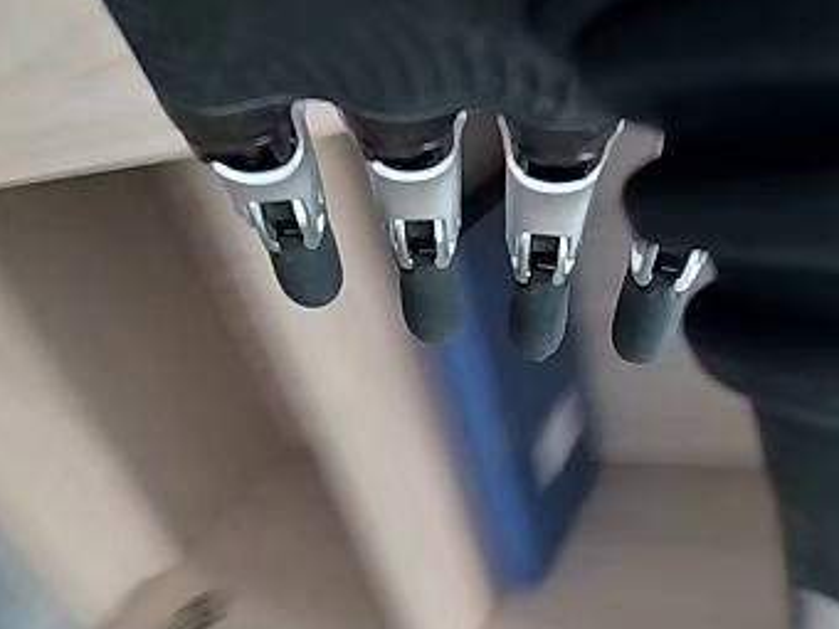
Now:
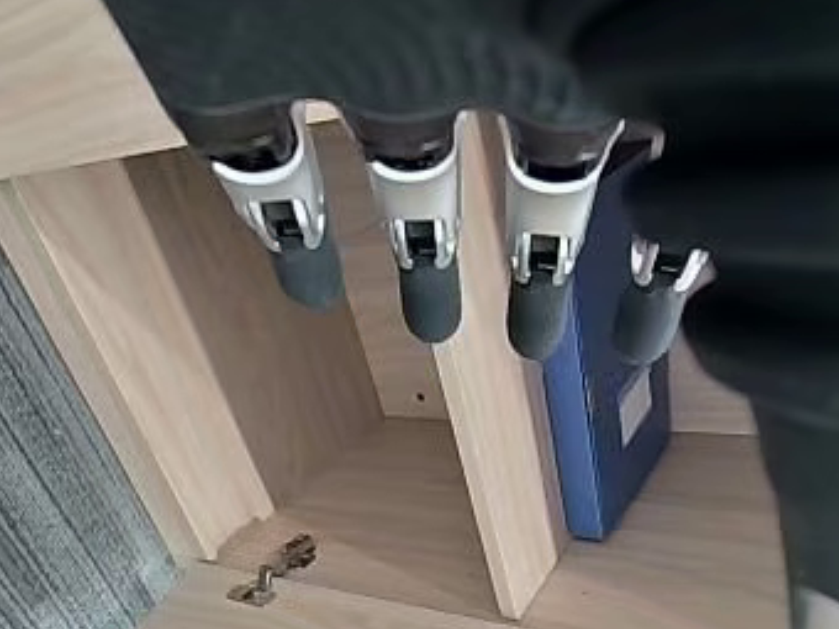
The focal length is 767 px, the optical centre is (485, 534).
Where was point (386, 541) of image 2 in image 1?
[297, 595]
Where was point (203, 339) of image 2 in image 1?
[70, 379]
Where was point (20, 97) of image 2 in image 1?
out of view
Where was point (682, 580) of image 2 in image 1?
out of view
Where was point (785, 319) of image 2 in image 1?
on the gripper
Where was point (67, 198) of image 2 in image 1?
out of view
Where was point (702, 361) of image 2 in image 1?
on the gripper
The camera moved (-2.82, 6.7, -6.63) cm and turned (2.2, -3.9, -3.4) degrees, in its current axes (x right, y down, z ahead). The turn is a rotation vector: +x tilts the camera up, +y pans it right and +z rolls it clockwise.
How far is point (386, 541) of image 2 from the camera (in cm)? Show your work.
Match in image 1: (297, 595)
Lens distortion: small
Corrected for the turn = (297, 595) rotated by (-2.2, 3.9, 3.4) degrees = (347, 614)
Shift in y = 614 − 541 = 73 px
Pixels from centre = 614 − 534 = 80 px
Depth = (focal length × move down − pixels from centre × move ahead) / shift = (767 × 6.7 − 80 × (-6.63)) / 73 = (5138.9 − (-530.4)) / 73 = 5669.3 / 73 = 77.7 cm
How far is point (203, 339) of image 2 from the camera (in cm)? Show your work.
Match in image 1: (70, 379)
Lens distortion: small
Corrected for the turn = (70, 379) rotated by (-2.2, 3.9, 3.4) degrees = (146, 392)
Shift in x = 146 − 203 = -57 px
Pixels from centre = 146 − 485 = -339 px
Depth = (focal length × move right − pixels from centre × move ahead) / shift = (767 × (-2.82) − (-339) × (-6.63)) / (-57) = (-2162.94 − 2247.57) / (-57) = -4410.51 / (-57) = 77.4 cm
